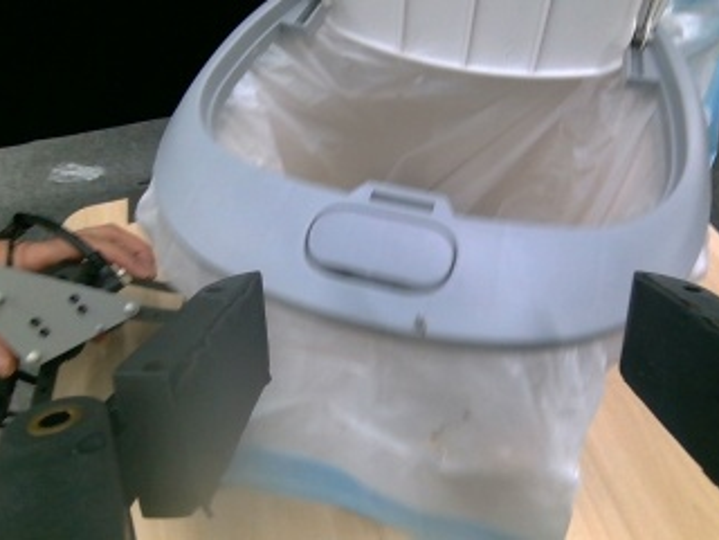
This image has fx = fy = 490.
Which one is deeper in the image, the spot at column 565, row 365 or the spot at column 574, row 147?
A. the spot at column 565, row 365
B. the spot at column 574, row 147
B.

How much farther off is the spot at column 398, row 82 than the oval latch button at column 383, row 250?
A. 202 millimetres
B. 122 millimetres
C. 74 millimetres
B.

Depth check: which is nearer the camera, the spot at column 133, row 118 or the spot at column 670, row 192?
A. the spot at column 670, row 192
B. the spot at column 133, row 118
A.

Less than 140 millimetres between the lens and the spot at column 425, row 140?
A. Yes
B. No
B.

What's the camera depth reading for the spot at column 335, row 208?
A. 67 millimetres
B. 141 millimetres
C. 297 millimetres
B.

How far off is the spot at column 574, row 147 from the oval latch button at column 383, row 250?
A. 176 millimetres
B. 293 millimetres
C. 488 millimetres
A.

